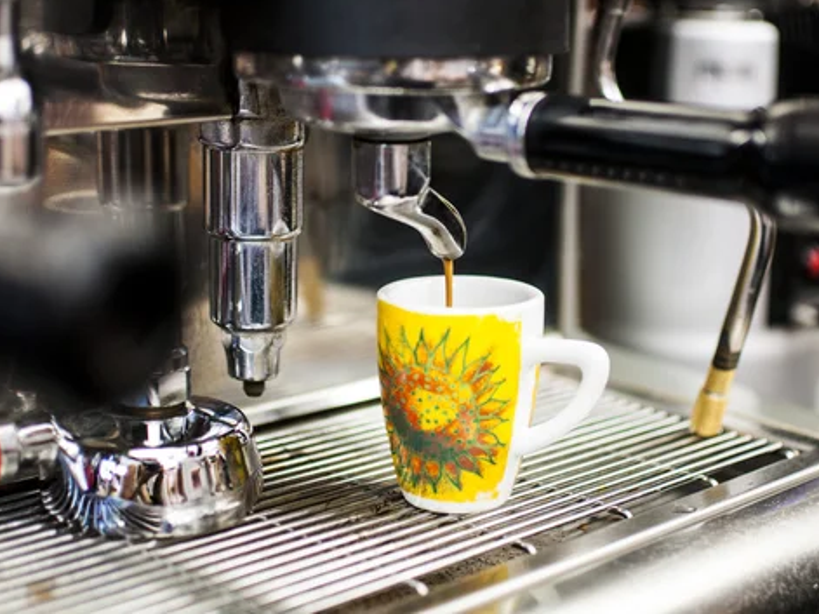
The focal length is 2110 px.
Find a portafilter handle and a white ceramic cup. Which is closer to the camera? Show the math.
Portafilter handle: at (748, 159), depth ≈ 59.9 cm
White ceramic cup: at (472, 387), depth ≈ 74.2 cm
Comparison: 59.9 < 74.2
Closer to the camera: portafilter handle
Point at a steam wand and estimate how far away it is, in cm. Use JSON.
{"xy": [753, 246], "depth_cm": 81.5}
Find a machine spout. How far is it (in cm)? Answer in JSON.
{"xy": [407, 192], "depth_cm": 69.3}
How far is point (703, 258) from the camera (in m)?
1.037
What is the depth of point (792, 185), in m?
0.591
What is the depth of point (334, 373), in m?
0.899
